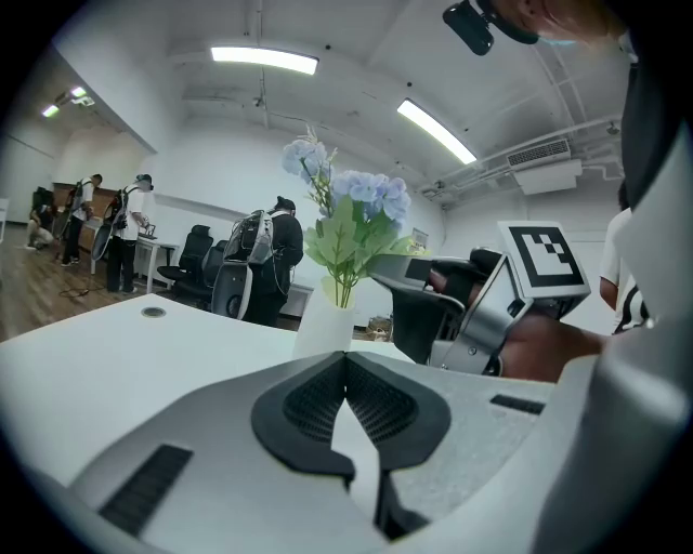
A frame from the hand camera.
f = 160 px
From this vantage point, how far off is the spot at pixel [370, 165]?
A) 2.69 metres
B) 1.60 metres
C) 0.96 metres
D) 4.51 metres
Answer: A
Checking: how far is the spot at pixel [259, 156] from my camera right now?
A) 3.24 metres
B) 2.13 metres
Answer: B
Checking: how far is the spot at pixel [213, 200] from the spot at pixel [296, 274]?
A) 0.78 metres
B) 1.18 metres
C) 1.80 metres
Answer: C
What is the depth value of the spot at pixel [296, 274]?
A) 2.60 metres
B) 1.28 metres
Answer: A
